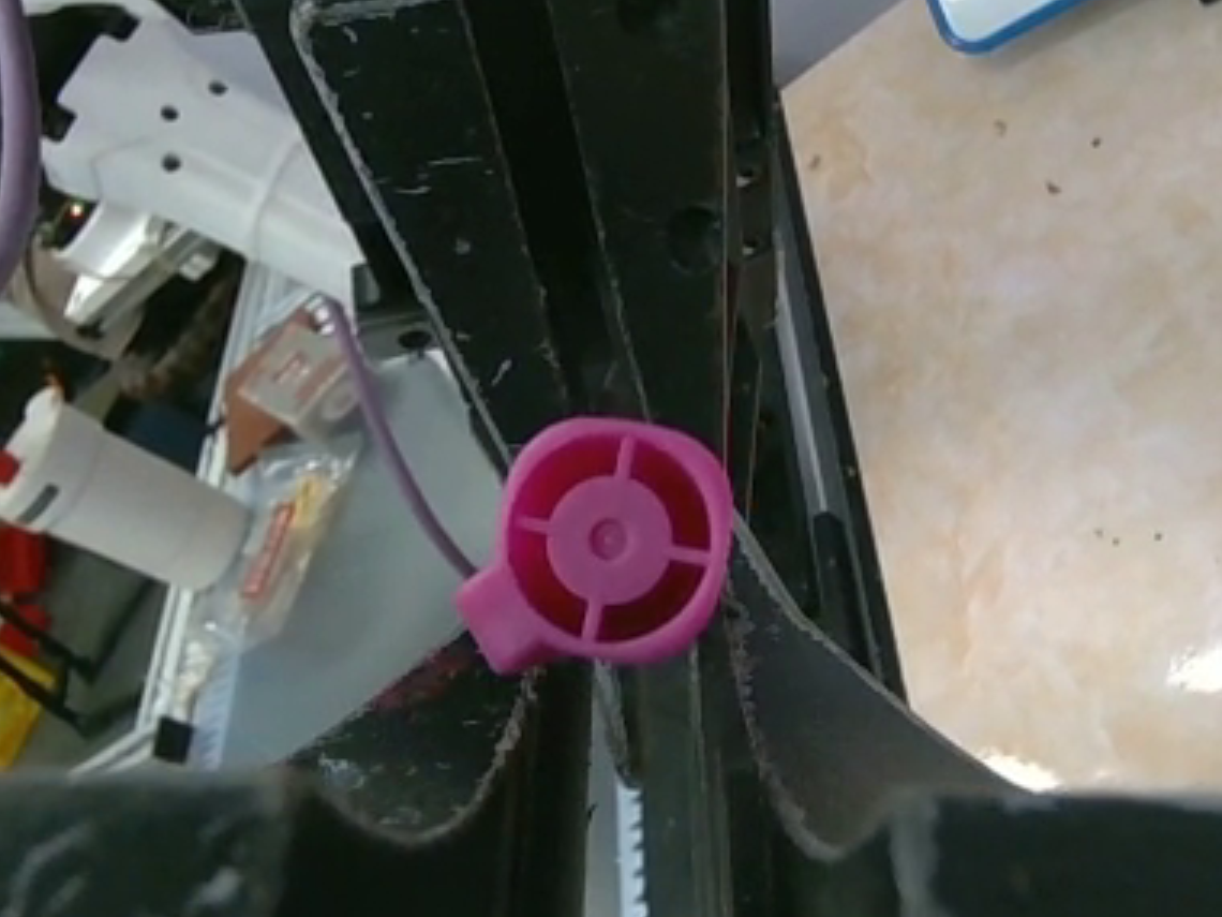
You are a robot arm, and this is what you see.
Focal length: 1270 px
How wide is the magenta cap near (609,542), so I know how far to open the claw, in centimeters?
1.6 cm
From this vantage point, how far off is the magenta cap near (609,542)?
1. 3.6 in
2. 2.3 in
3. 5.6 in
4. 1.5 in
1
